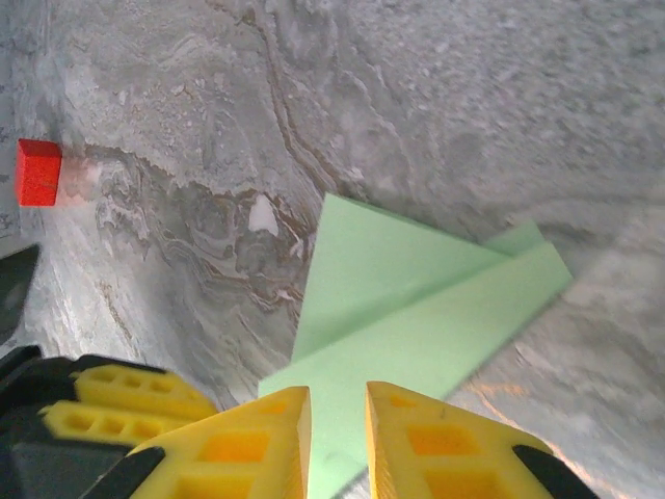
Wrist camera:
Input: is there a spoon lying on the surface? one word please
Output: no
Input: Tell me how far into the scene the spot at pixel <178, 225> sits, measured from the camera. Measure in cm.
Output: 24.1 centimeters.
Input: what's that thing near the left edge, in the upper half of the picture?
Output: it's a small red block.
Input: Guess how far the plane at <416, 301> is from the lens. Measure in cm.
Output: 12.8 centimeters.
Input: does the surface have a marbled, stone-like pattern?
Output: yes, it has swirly, veined markings like stone.
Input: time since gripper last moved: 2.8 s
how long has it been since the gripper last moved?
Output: 2.8 seconds
Input: How much distance separates the camera from the spot at pixel <485, 47>? Measure in cm.
Output: 11.3 centimeters.
Input: How far apart, point to point, are the plane at <416, 301> and the spot at pixel <178, 225>? Measure in cm.
Output: 16.7 centimeters.
